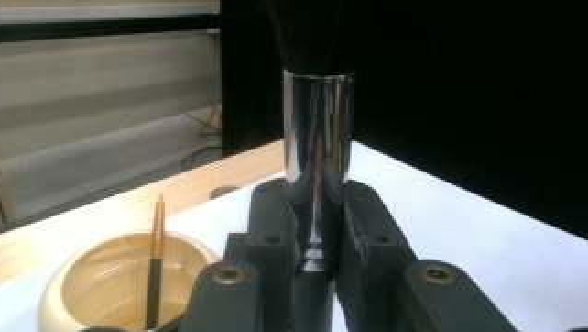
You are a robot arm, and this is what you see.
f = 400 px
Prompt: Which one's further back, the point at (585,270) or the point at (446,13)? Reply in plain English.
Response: The farther one is the point at (446,13).

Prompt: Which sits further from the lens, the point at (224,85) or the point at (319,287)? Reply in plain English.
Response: The point at (224,85) is further away.

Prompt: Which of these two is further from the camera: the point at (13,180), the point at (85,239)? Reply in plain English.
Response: the point at (13,180)

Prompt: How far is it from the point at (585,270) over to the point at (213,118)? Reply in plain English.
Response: It's about 187.5 cm.

